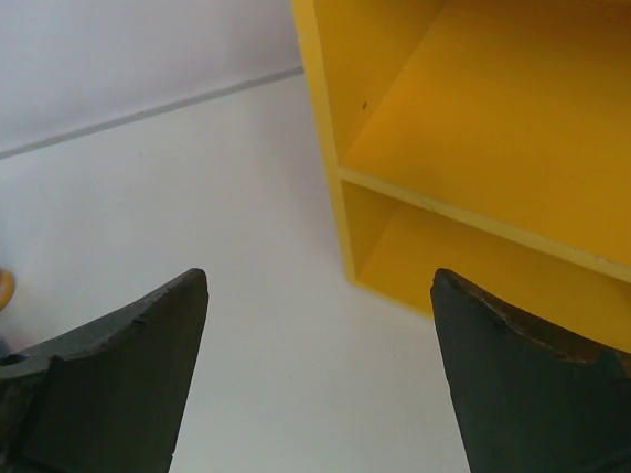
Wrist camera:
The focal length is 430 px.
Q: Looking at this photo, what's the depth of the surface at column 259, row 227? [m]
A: 0.497
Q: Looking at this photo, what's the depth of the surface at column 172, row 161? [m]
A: 0.572
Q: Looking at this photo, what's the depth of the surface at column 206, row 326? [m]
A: 0.444
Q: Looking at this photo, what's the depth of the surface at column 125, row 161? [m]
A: 0.587
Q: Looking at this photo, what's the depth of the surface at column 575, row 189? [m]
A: 0.241
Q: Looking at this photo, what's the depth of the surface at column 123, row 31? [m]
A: 0.552
